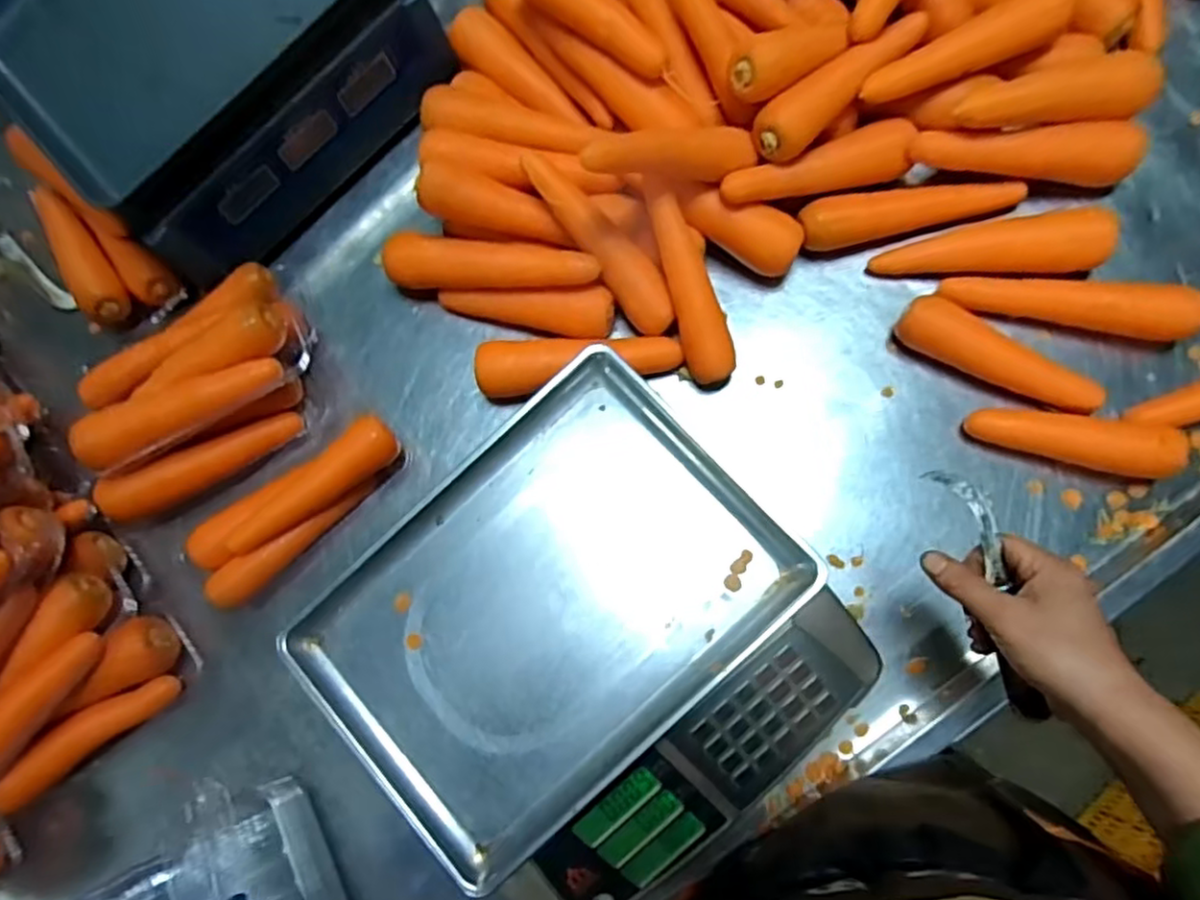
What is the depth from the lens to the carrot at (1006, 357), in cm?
58.6
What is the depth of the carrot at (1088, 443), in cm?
56.8
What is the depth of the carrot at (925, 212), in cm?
60.9
